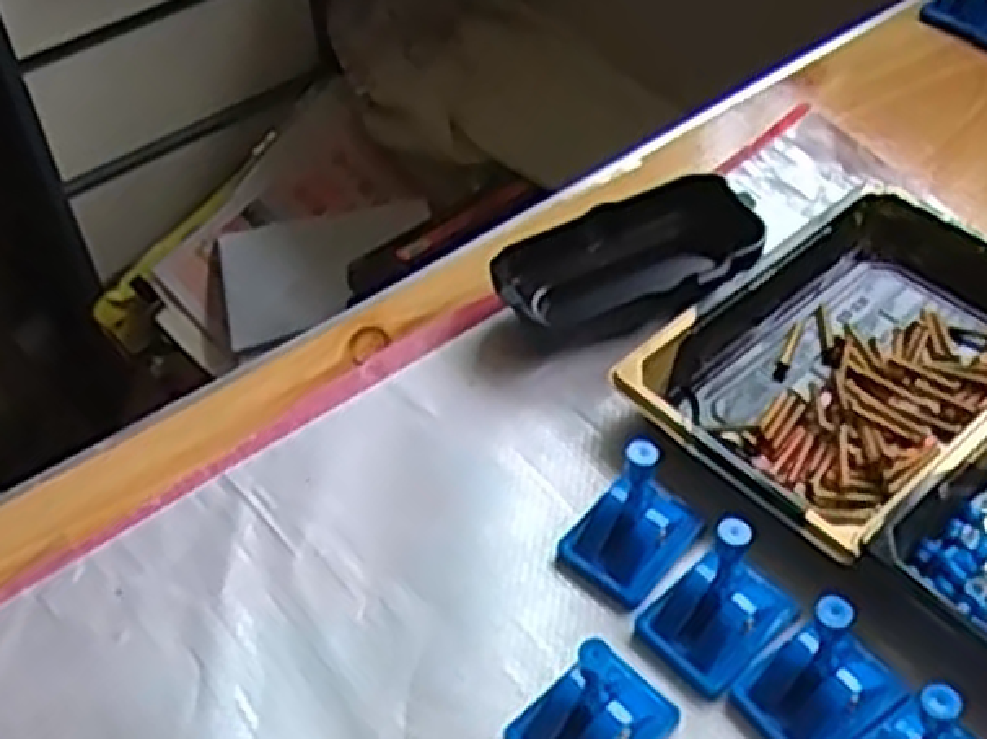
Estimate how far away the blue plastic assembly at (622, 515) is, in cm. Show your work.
Endpoints: (655, 443), (566, 570)
Real span: about 5.0 cm
Apparent span = sqrt((655 - 566)^2 + (570 - 443)^2) = 155 px
Focal length: about 1220 px
Depth = focal length * real span / apparent span = 1220 * 5.0 / 155 = 39.4 cm
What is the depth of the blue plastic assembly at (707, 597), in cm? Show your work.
Endpoints: (750, 527), (642, 642)
Real span: about 4.8 cm
Apparent span = sqrt((750 - 642)^2 + (642 - 527)^2) = 158 px
Depth = focal length * real span / apparent span = 1220 * 4.8 / 158 = 37.1 cm
